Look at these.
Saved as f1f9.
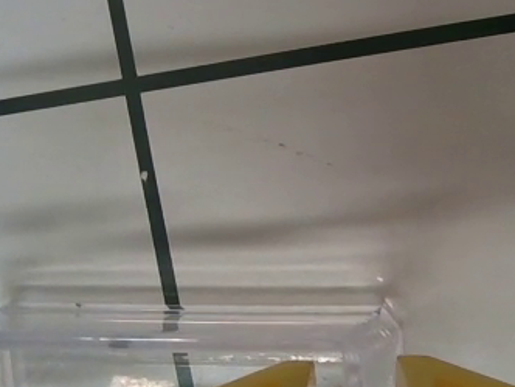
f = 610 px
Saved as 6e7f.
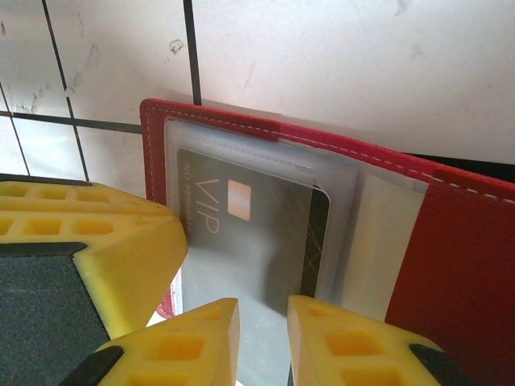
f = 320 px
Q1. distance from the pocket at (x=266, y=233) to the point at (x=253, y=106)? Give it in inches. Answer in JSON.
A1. {"estimate_in": 1.5}

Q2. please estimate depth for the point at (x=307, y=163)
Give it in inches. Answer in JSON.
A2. {"estimate_in": 3.2}

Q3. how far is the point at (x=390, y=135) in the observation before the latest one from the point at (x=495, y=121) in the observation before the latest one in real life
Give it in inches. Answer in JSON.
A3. {"estimate_in": 0.9}

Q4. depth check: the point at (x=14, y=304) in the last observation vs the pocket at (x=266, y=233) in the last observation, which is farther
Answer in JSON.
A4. {"estimate": "pocket at (x=266, y=233) in the last observation"}

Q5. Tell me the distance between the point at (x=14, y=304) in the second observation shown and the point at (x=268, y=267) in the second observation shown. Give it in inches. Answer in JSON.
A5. {"estimate_in": 2.5}

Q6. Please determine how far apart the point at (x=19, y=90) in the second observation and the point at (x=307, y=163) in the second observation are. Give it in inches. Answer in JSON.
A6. {"estimate_in": 8.5}

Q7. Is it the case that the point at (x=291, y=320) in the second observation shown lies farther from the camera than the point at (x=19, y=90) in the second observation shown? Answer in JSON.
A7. {"estimate": false}

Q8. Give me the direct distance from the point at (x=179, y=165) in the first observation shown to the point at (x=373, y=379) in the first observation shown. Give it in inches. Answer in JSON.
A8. {"estimate_in": 2.7}

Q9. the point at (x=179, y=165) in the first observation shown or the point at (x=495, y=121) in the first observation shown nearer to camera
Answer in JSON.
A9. {"estimate": "point at (x=495, y=121) in the first observation shown"}

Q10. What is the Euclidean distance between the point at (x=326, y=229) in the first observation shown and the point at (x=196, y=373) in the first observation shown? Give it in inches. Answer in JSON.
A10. {"estimate_in": 2.0}

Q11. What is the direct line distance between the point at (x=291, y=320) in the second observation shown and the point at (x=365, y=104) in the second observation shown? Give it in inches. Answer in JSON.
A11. {"estimate_in": 2.3}

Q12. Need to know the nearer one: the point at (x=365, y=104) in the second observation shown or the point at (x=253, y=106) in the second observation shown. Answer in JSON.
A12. {"estimate": "point at (x=365, y=104) in the second observation shown"}

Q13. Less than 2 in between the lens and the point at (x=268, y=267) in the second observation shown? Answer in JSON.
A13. {"estimate": false}

